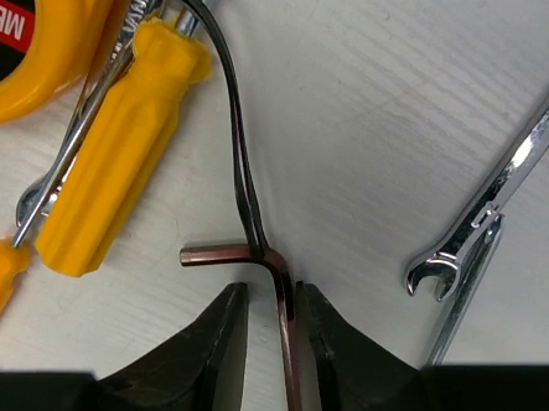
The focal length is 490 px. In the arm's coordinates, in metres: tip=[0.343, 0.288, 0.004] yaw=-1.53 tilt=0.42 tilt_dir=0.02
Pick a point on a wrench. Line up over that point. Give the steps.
Wrench: at (445, 260)
Spot straight below the gripper: (269, 292)
Error right in the picture ≈ 0.051 m
Error up in the picture ≈ 0.011 m
Picture right, in the arm's axes = (cos(yaw), sin(yaw)) = (cos(-1.53), sin(-1.53)) = (0.041, -0.999)
Picture up, in the arm's axes = (-sin(yaw), cos(yaw)) = (0.999, 0.041)
Move = error right × picture right + error up × picture up = 0.051 × (0.041, -0.999) + 0.011 × (0.999, 0.041) = (0.013, -0.050) m
New position = tip + move = (0.343, 0.288) + (0.013, -0.050) = (0.356, 0.238) m
Distance to move = √(0.013² + (-0.050)²) = 0.052 m
Lined up before moving (within 0.02 m)? 0.052 ≥ 0.02, so no
